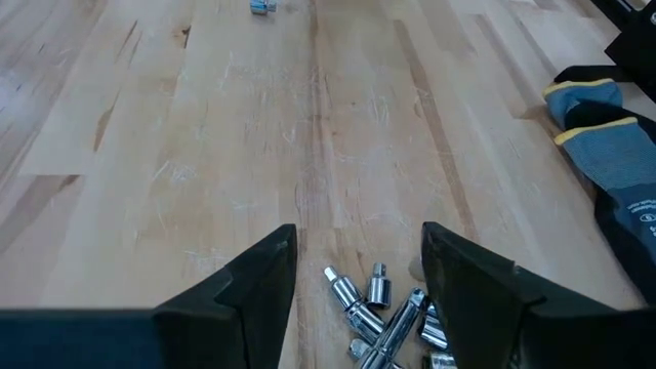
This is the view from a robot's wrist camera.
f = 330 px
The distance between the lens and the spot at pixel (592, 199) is 26.8 centimeters.
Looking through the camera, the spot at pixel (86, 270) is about 19.4 centimeters away.
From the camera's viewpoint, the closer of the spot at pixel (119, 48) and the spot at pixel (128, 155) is the spot at pixel (128, 155).
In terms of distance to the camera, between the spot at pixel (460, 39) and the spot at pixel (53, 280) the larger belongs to the spot at pixel (460, 39).
